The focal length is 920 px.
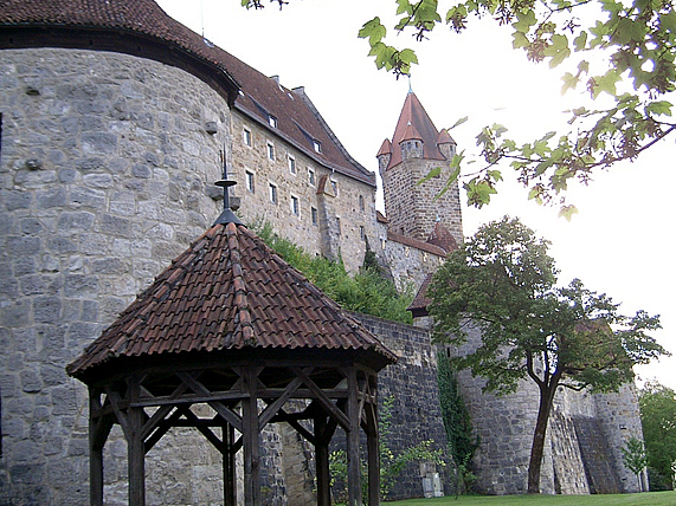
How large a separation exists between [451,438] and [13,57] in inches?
843

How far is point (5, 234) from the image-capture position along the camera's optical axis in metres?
17.4

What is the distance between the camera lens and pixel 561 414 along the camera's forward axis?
3879 centimetres

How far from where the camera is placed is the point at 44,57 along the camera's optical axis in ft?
59.0

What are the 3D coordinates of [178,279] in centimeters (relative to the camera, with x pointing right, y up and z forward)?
(-203, -34, 1190)

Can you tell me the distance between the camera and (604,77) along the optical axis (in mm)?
5774

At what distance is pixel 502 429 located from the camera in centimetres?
3426

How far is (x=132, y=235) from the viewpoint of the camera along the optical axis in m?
17.8

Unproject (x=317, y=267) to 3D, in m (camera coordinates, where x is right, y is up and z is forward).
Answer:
(-0.78, -0.58, 36.52)

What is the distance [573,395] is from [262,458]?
23.7m

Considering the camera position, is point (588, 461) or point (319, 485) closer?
point (319, 485)

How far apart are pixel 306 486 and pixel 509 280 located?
38.7 ft

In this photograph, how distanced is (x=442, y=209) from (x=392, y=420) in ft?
109

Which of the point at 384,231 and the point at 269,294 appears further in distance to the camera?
the point at 384,231

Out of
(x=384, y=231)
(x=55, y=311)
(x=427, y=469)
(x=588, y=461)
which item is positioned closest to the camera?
(x=55, y=311)

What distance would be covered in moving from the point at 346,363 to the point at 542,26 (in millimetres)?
6116

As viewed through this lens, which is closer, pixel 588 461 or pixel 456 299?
pixel 456 299

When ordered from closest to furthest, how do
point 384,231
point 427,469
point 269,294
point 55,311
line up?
point 269,294, point 55,311, point 427,469, point 384,231

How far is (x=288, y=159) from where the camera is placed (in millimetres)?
42292

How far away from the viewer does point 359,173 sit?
161 feet

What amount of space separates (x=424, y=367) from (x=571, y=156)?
89.0 ft

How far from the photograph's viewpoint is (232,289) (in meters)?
11.4

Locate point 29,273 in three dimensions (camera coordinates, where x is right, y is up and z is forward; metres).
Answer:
(-5.62, -0.37, 17.17)
